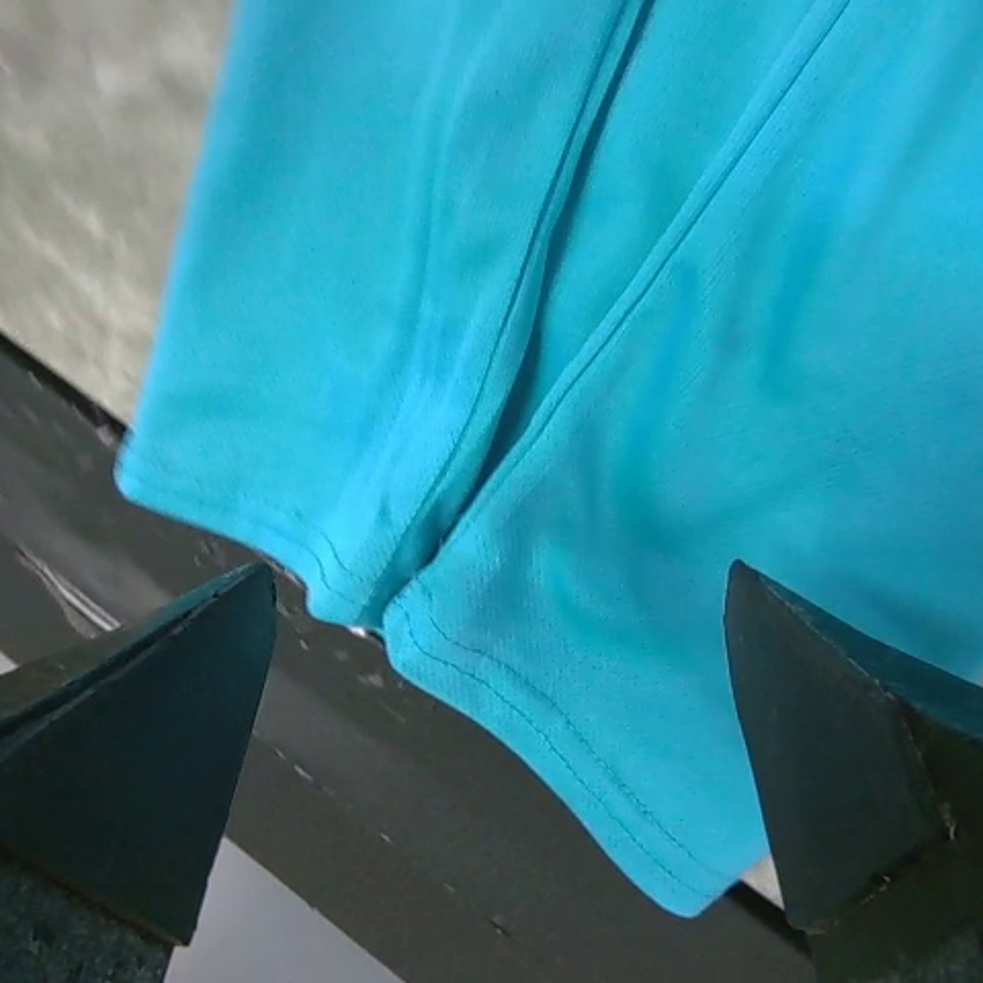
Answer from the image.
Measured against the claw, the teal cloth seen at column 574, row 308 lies right.
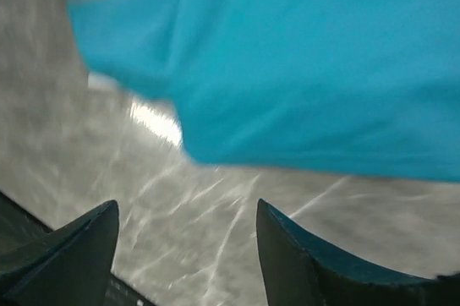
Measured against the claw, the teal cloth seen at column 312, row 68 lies right.
